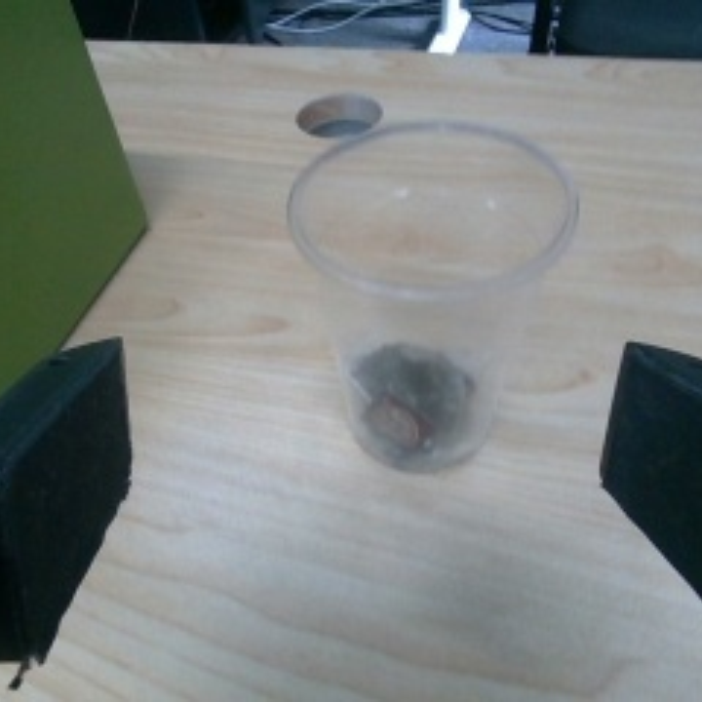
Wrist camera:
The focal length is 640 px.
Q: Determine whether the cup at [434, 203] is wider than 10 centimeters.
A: no
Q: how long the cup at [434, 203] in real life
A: roughly 8.9 centimeters
